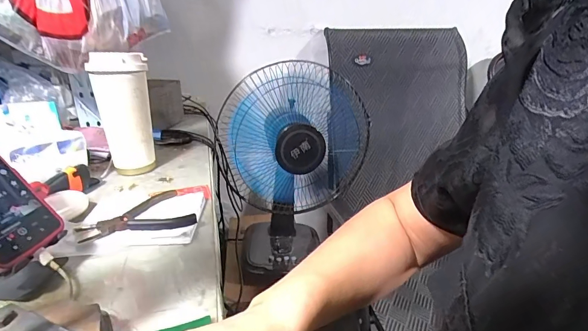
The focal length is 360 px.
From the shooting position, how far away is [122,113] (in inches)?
22.04

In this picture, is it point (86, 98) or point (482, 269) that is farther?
point (86, 98)

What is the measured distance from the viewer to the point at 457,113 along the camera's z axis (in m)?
1.201

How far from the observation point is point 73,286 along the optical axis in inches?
13.91

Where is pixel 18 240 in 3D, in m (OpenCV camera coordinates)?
(-0.252, 0.069, 0.328)

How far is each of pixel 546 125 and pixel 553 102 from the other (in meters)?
0.013

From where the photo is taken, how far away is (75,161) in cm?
53.6

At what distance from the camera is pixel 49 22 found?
534 millimetres

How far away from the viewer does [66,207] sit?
454mm

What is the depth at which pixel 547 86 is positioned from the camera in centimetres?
19.6

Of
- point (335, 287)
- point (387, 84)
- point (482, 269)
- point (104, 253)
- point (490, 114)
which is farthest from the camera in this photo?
point (387, 84)

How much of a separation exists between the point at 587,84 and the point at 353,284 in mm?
216

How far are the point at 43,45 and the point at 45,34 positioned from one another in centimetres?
1.8

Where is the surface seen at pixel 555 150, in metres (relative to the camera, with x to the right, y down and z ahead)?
(0.135, -0.008, 0.185)

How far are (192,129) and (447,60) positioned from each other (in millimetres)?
856

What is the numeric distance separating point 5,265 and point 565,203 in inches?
16.15

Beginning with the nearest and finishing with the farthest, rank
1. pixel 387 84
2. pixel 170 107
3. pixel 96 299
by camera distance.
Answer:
pixel 96 299, pixel 170 107, pixel 387 84

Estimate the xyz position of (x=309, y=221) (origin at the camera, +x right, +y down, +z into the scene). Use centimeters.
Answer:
(5.3, 19.3, 122.6)

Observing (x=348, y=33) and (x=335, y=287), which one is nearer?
(x=335, y=287)

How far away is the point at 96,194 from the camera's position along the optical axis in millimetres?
534

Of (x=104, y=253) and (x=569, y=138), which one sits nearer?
(x=569, y=138)

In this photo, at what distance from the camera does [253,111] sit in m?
0.715

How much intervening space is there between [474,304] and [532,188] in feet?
0.230
